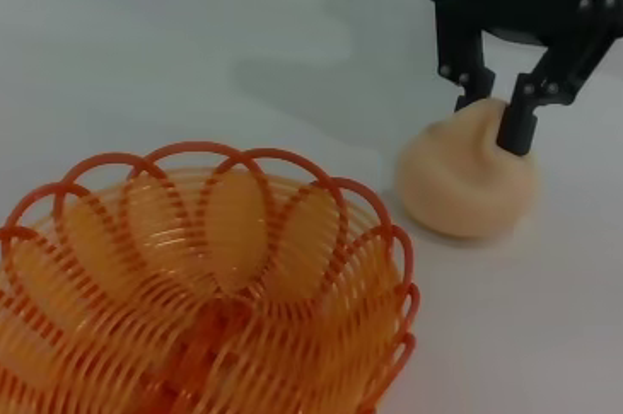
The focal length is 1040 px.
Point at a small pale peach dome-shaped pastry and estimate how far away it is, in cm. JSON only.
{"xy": [470, 174], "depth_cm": 44.3}
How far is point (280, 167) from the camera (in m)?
0.483
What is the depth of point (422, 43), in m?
0.631
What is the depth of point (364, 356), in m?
0.370
